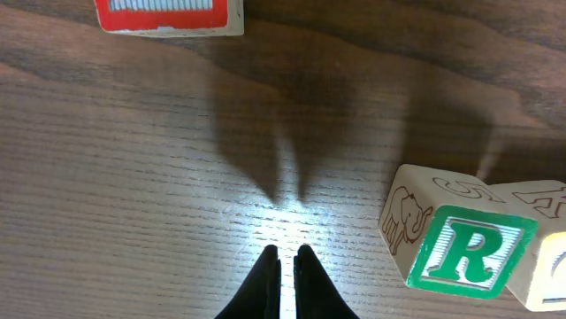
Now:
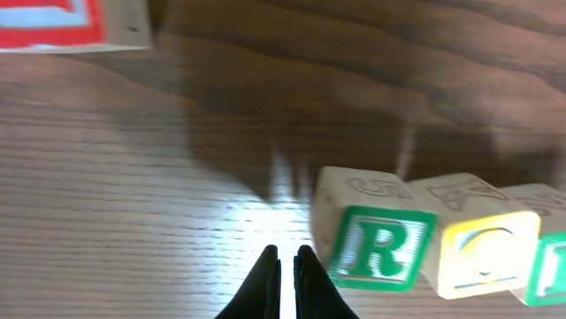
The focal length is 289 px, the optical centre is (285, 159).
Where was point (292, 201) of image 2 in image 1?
[364, 197]
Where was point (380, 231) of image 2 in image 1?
[472, 234]
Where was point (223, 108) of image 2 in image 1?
[305, 98]
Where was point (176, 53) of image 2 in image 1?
[265, 41]
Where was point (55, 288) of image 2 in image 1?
[124, 265]
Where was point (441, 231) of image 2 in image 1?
[538, 239]
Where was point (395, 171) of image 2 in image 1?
[476, 173]
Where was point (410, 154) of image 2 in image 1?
[493, 156]
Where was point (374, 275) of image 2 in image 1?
[459, 279]
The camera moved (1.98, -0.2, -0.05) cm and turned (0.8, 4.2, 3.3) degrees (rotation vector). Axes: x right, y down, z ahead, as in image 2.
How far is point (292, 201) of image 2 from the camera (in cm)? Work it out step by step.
Match in image 1: (364, 197)
Lens distortion: small
With the camera's turn undone = (364, 197) rotated by (-0.8, -4.2, -3.3) degrees = (344, 196)
Shift in x = 344 - 292 = 52 px
Pixels from centre = 344 - 285 = 59 px
Depth = (focal length * move right - pixels from centre * move ahead) / shift = (289 * 1.98 - 59 * (-0.05)) / 52 = (572.22 - (-2.95)) / 52 = 575.17 / 52 = 11.1 cm
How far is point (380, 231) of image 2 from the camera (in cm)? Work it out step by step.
Match in image 1: (472, 234)
Lens distortion: small
With the camera's turn undone = (472, 234) rotated by (-0.8, -4.2, -3.3) degrees = (448, 225)
Shift in x = 448 - 380 = 68 px
Pixels from centre = 448 - 285 = 163 px
Depth = (focal length * move right - pixels from centre * move ahead) / shift = (289 * 1.98 - 163 * (-0.05)) / 68 = (572.22 - (-8.15)) / 68 = 580.37 / 68 = 8.5 cm
